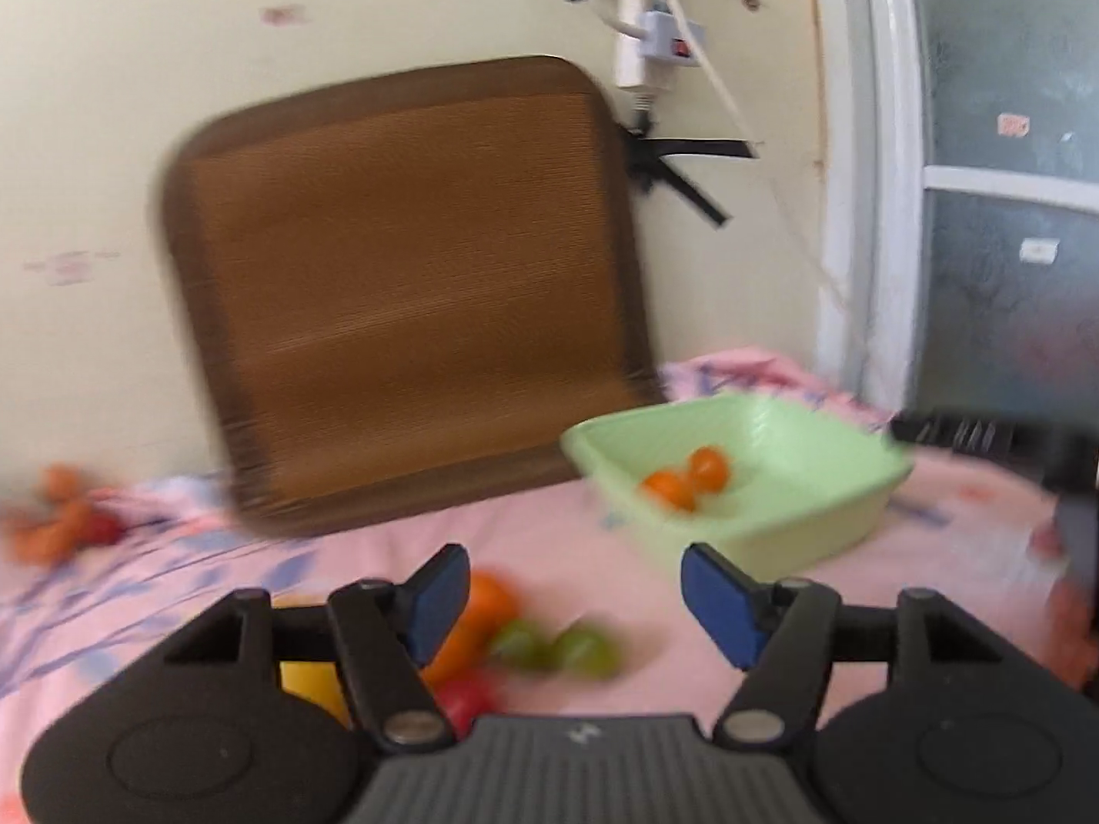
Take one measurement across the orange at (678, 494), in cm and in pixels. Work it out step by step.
Physical span ≈ 3.4 cm
Edge pixels: (650, 474), (696, 506)
Span in pixels = √((696 − 650)² + (506 − 474)²) = 56 px
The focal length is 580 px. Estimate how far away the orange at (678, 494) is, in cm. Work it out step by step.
Depth = focal length × physical span ÷ span in pixels = 580 × 3.4 ÷ 56 = 35.2 cm
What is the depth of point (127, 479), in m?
0.379
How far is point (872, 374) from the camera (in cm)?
60.1
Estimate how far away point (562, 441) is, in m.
0.476
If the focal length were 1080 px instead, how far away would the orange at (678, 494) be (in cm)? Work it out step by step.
Depth = focal length × physical span ÷ span in pixels = 1080 × 3.4 ÷ 56 = 65.6 cm
